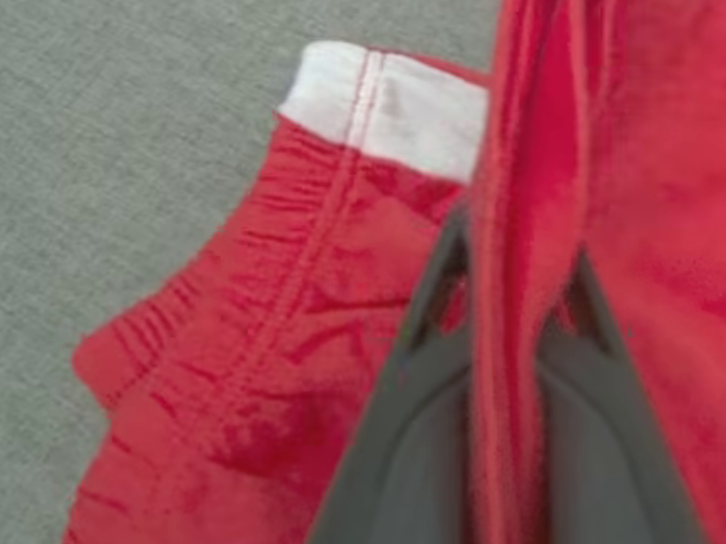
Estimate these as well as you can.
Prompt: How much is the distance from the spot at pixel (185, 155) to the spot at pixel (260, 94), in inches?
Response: 0.9 inches

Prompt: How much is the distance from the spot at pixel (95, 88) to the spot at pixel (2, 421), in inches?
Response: 3.2 inches

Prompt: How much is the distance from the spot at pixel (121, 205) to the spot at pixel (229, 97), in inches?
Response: 1.4 inches

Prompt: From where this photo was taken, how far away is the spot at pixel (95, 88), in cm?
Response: 21.9 centimeters

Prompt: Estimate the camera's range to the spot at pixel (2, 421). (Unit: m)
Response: 0.194 meters

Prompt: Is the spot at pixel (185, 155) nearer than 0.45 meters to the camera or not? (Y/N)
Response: Y

